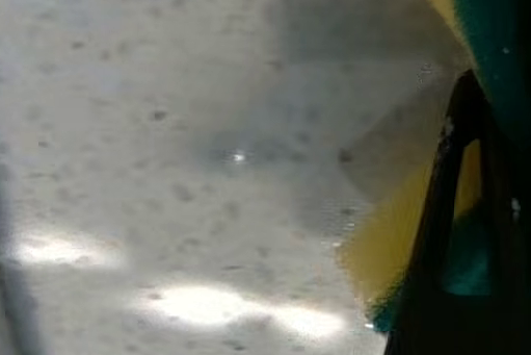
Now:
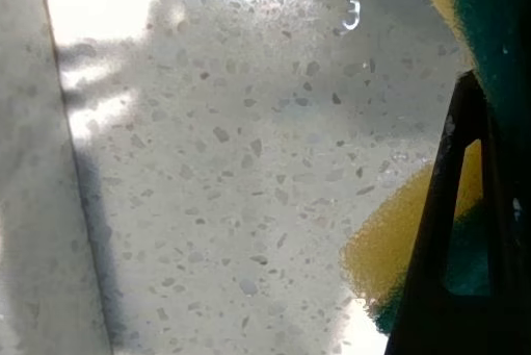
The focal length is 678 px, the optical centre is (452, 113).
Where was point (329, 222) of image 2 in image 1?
[329, 307]
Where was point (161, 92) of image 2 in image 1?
[97, 134]
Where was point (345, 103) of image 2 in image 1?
[358, 162]
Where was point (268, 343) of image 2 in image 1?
out of view
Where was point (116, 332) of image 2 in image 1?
out of view
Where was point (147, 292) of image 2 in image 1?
out of view
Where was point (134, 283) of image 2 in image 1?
out of view
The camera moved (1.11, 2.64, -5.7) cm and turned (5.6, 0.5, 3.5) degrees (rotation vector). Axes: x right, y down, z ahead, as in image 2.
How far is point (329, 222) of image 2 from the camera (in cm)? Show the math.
In image 1: (329, 307)
Lens distortion: small
Corrected for the turn = (329, 307) rotated by (-5.6, -0.5, -3.5) degrees = (333, 389)
Parallax in y = 389 - 222 = 167 px
Pixels from centre = 389 - 113 = 276 px
Depth = (focal length × move down - pixels from centre × move ahead) / parallax = (678 × 2.64 - 276 × (-5.7)) / 167 = (1789.92 - (-1573.2)) / 167 = 3363.12 / 167 = 20.1 cm
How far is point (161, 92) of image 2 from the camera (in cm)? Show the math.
In image 1: (97, 134)
Lens distortion: small
Corrected for the turn = (97, 134) rotated by (-5.6, -0.5, -3.5) degrees = (90, 223)
Parallax in y = 223 - 92 = 131 px
Pixels from centre = 223 - 113 = 110 px
Depth = (focal length × move down - pixels from centre × move ahead) / parallax = (678 × 2.64 - 110 × (-5.7)) / 131 = (1789.92 - (-627)) / 131 = 2416.92 / 131 = 18.4 cm
